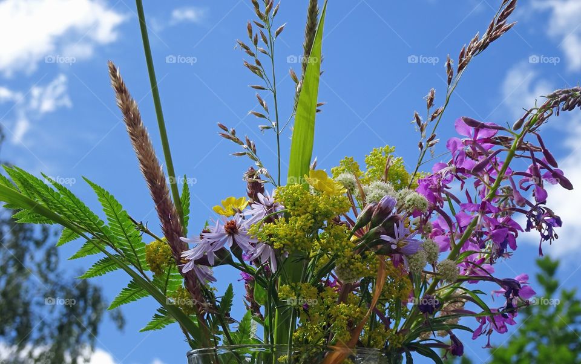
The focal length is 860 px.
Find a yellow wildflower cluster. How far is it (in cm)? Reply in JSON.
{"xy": [299, 218], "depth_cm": 39.7}
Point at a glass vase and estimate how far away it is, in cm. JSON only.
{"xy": [285, 354], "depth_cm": 40.5}
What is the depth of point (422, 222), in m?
0.444
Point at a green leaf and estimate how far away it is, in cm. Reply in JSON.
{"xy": [121, 227], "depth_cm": 42.7}
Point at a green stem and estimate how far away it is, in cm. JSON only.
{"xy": [474, 221], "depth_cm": 44.7}
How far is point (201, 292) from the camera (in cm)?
41.8
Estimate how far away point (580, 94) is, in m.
0.447
